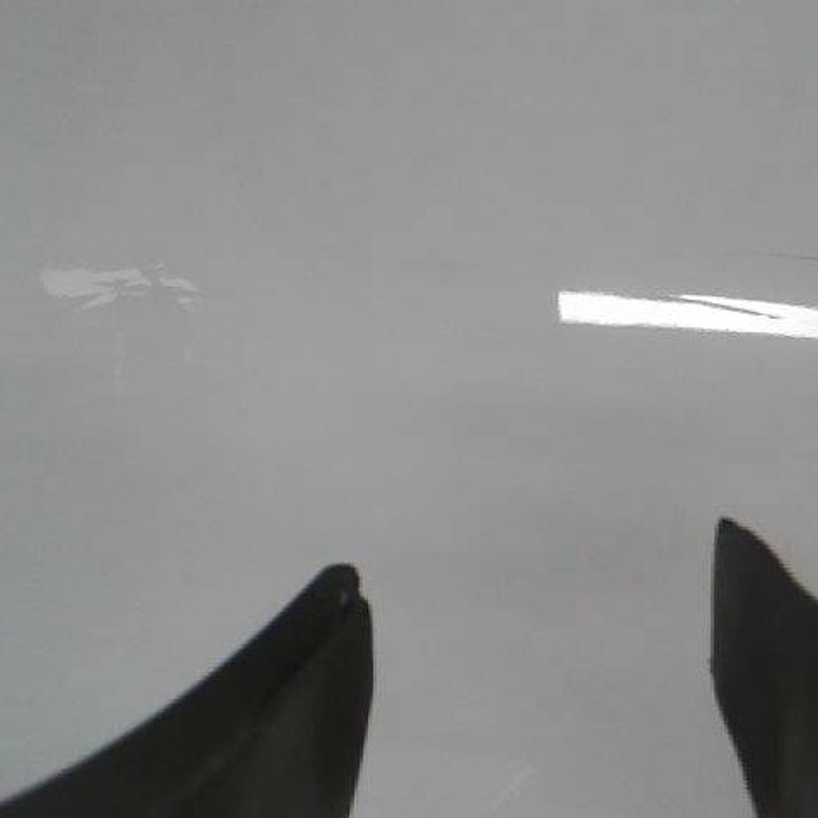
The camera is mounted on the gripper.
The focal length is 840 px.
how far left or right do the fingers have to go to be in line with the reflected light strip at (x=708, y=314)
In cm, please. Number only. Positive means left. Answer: -7.8
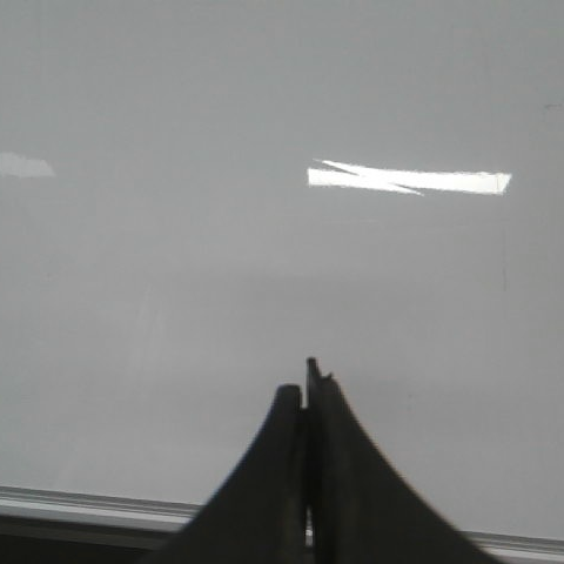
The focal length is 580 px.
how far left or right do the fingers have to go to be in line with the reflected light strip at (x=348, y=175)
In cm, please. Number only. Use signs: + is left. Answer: -2.3
